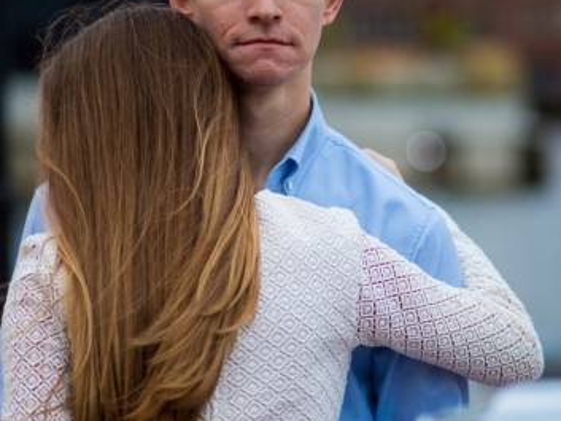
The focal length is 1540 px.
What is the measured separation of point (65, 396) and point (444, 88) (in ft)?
206

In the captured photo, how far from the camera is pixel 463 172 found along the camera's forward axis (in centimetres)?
6393

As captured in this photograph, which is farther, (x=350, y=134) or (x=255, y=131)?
(x=350, y=134)

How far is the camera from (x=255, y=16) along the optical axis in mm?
2107

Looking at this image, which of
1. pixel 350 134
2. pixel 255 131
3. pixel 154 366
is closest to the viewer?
pixel 154 366

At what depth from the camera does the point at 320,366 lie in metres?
1.96

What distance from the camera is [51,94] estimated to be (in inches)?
79.2

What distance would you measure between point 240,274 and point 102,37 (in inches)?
14.4

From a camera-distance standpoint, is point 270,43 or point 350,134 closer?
point 270,43

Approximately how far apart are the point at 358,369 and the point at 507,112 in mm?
64350

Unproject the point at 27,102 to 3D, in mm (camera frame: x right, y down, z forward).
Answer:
(-414, -177, 2550)

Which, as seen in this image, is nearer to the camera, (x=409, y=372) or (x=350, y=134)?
(x=409, y=372)

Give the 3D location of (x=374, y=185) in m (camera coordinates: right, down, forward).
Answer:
(0.14, -0.04, 2.24)

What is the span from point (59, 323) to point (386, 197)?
0.56 m

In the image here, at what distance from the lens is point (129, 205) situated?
1908 mm

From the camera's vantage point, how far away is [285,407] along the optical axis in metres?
1.93

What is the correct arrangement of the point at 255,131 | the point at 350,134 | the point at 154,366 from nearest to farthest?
the point at 154,366 < the point at 255,131 < the point at 350,134

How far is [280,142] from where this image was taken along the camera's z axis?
7.41 ft

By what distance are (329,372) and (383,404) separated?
0.71 ft

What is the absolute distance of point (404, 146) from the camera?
61.4 metres

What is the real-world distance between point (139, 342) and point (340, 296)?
27 centimetres

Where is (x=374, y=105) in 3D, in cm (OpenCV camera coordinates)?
(374, -419, 6162)

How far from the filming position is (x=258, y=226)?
1.95 metres
